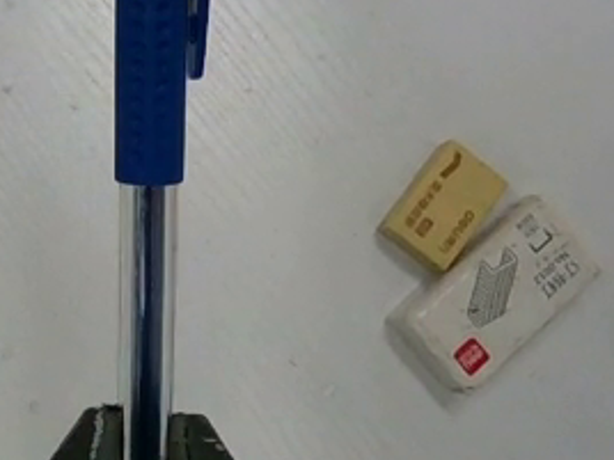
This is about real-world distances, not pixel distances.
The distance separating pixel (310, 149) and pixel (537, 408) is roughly 103 millimeters.
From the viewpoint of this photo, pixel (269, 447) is 263 millimeters away.
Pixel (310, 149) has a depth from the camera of 275 millimeters.
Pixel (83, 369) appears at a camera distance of 252 millimeters.
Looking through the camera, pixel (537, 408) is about 283 millimeters away.
